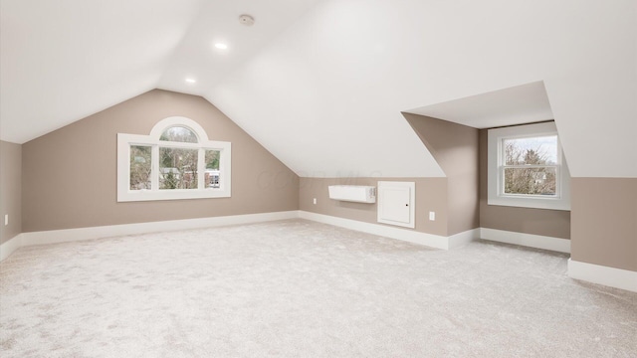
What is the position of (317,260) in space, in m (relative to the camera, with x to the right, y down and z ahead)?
(-0.02, 0.97, 3.52)

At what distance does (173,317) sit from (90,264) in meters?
1.96

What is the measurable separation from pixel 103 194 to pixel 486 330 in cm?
541

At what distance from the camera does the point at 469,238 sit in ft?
15.0

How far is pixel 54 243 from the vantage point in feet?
14.2

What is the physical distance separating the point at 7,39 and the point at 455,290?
11.8 feet

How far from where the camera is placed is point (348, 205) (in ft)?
18.7

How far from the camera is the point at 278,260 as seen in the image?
352 cm

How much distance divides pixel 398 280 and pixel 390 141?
6.53 ft

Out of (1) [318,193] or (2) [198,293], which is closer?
(2) [198,293]

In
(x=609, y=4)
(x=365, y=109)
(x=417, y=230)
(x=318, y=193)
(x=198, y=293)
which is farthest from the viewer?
(x=318, y=193)

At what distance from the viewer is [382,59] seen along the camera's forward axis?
2.91 meters

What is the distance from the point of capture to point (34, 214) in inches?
168

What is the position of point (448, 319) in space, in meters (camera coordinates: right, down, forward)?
(0.91, 0.99, 2.08)

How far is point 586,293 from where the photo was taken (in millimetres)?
2557

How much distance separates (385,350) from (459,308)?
2.84 ft

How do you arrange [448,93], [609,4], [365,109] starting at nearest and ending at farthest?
1. [609,4]
2. [448,93]
3. [365,109]

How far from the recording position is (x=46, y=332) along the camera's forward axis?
1.89 meters

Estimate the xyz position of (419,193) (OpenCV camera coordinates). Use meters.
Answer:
(1.53, 0.22, 4.46)

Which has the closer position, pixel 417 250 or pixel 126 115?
pixel 417 250

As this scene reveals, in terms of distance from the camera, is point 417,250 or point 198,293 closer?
point 198,293

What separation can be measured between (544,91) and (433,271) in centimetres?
203

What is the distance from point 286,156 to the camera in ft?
20.7
